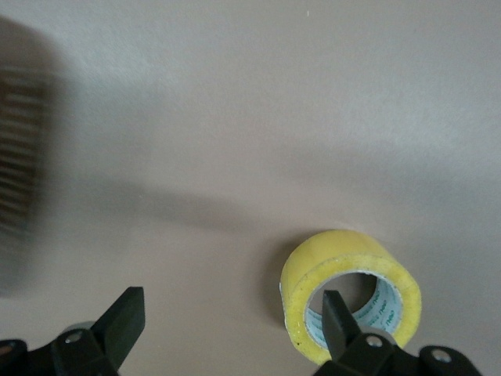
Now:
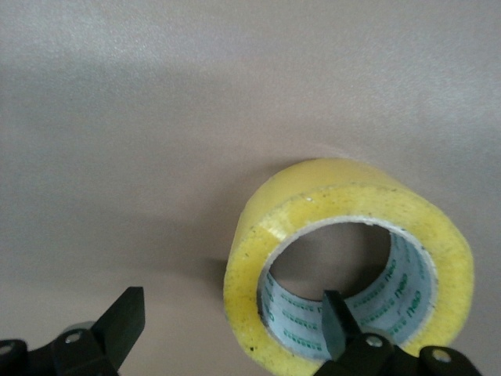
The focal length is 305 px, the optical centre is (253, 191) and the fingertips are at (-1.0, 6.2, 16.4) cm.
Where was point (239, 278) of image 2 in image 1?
[296, 301]
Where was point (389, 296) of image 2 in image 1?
[375, 313]
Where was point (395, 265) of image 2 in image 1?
[379, 295]
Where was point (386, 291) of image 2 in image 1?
[373, 310]
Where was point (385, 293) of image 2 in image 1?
[373, 311]
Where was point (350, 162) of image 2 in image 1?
[355, 234]
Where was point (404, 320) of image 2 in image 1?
[384, 327]
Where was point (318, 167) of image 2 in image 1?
[338, 237]
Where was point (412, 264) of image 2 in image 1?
[389, 295]
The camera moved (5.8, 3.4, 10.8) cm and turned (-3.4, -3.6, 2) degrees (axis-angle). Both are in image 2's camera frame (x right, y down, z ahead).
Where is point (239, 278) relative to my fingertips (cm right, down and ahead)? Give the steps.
Match in image 1: (296, 301)
Lens distortion: small
With the camera's turn undone = (296, 301) rotated by (3.4, 3.6, -2) degrees = (318, 280)
Parallax in x = 318 - 239 = 79 px
Pixels from centre = 318 - 253 = 65 px
Depth = (focal length * move right - pixels from centre * move ahead) / parallax = (305 * 5.8 - 65 * 10.8) / 79 = (1769 - 702) / 79 = 1067 / 79 = 13.5 cm
Right of the camera = (x - centre x) * depth / focal length = (239 - 253) * 13.5 / 305 = -0.6 cm
Down from the camera = (y - centre y) * depth / focal length = (278 - 191) * 13.5 / 305 = 3.9 cm
Offset = (right, down, depth) - fingertips = (-0.6, 3.9, 13.5) - (-1.0, 6.2, 16.4) = (0.4, -2.3, -2.9) cm
Between the fingers? no
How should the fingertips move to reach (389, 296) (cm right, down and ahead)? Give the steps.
Match in image 1: (375, 313)
Lens distortion: small, but the parallax is too slight for a reliable depth
Depth ~ 16.5 cm
Right of the camera ~ 7.5 cm
Down from the camera ~ 5.8 cm
Offset = (right, down, depth) - fingertips = (7.5, 5.8, 16.5) - (-1.0, 6.2, 16.4) = (8.5, -0.4, 0.1) cm
Between the fingers? no
